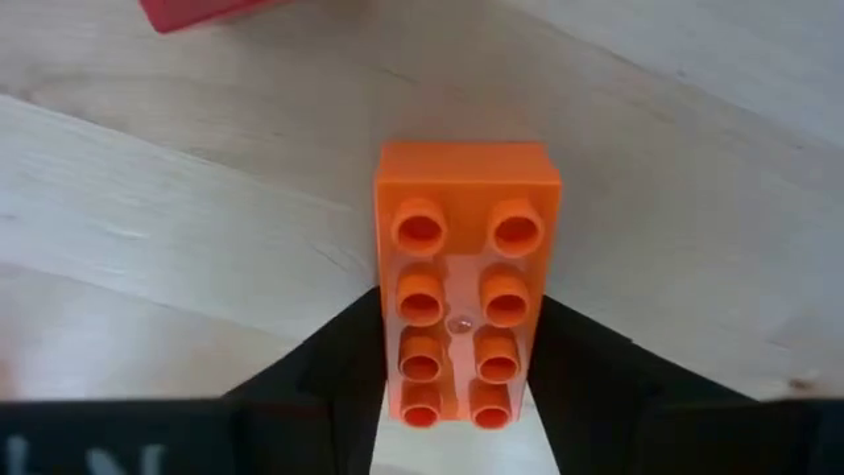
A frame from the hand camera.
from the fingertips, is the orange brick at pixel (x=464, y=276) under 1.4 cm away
no
